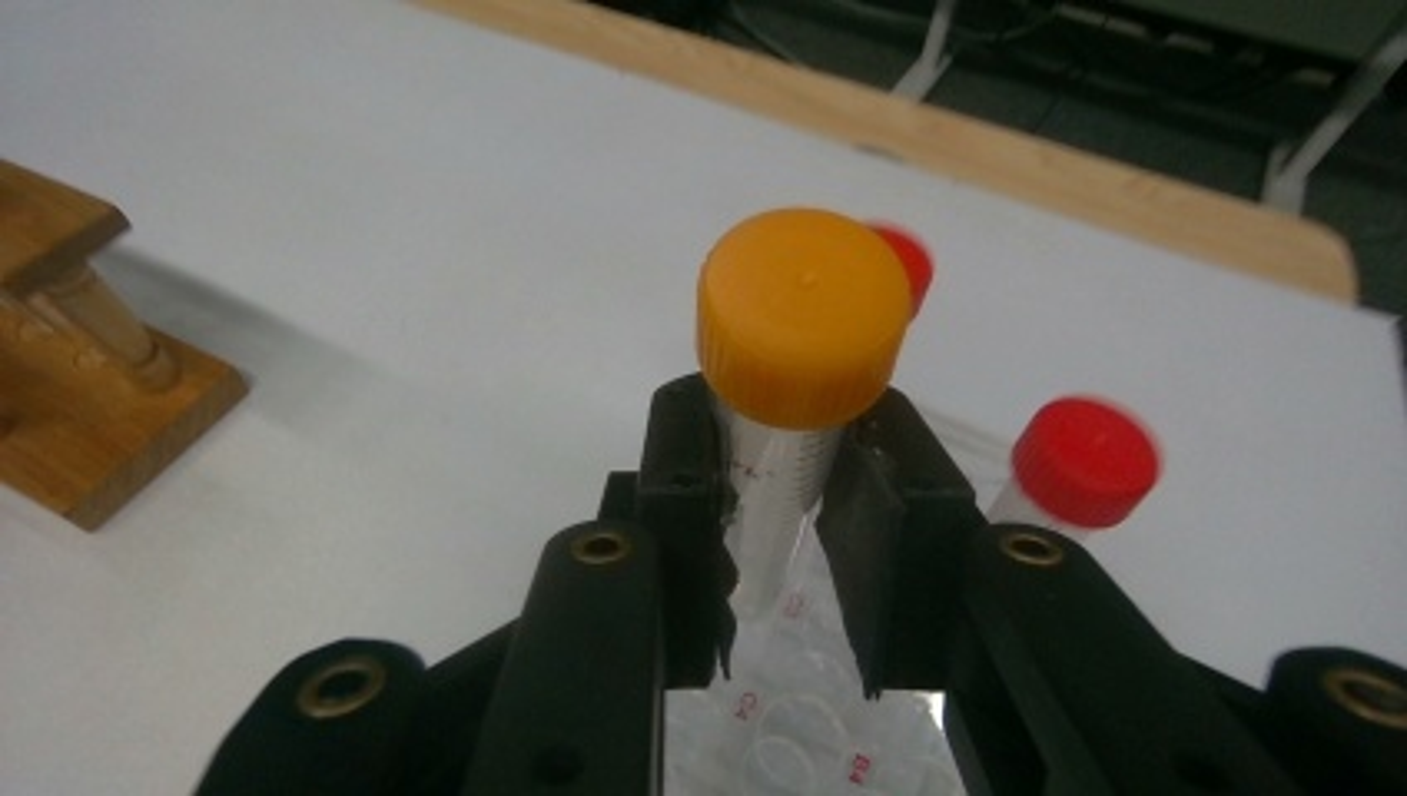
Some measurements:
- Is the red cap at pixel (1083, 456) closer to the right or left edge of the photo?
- right
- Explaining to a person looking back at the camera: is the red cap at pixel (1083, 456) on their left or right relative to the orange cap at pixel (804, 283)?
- left
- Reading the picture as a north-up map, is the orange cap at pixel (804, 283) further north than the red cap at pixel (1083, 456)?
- yes
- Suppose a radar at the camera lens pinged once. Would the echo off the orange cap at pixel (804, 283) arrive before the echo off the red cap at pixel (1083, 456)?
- yes
